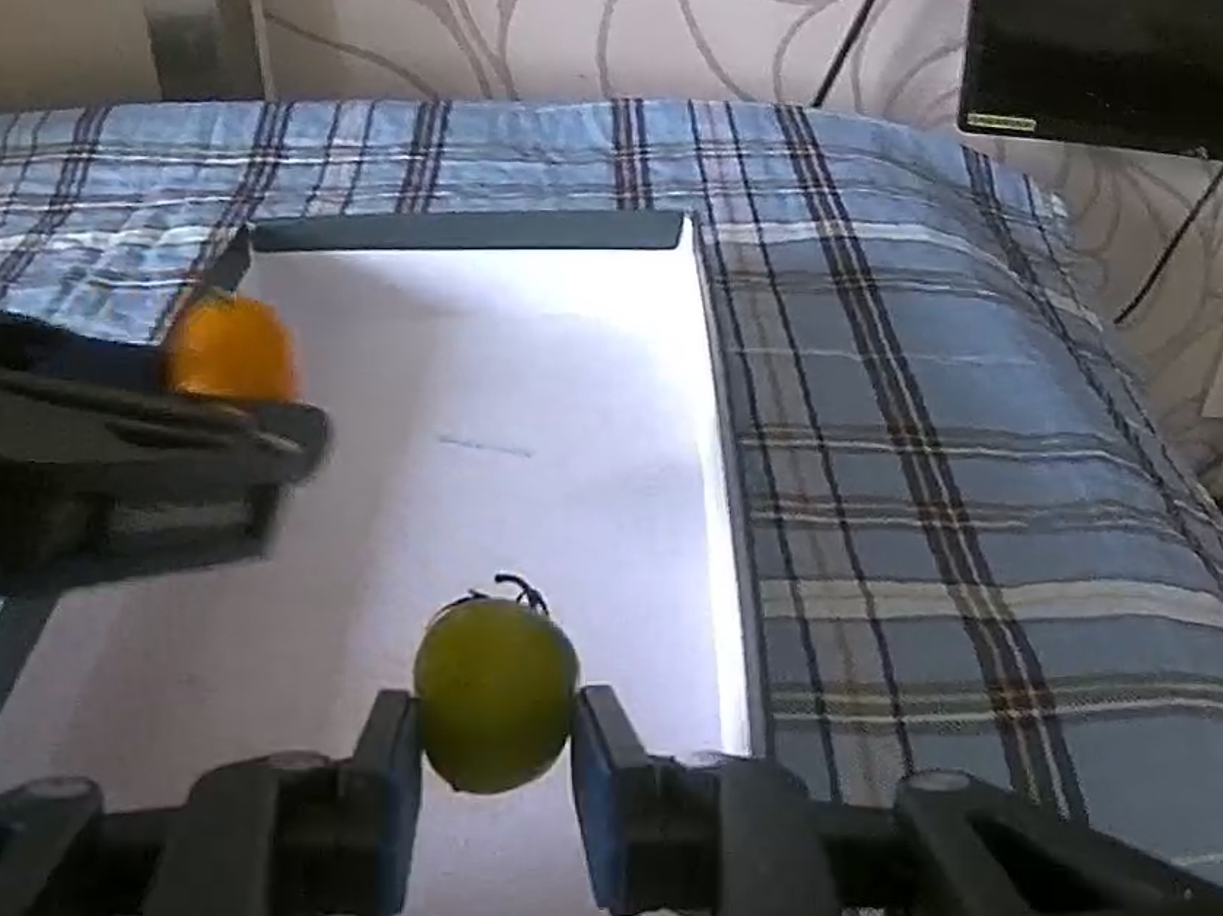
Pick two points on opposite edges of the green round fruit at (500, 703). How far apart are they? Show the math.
True size ≈ 2.7 cm
Edge pixels: (446, 607), (541, 776)
Apparent size = sqrt((541 - 446)^2 + (776 - 607)^2) = 194 px
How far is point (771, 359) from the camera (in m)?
0.378
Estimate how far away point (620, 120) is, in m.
0.538
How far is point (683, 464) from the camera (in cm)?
32.7
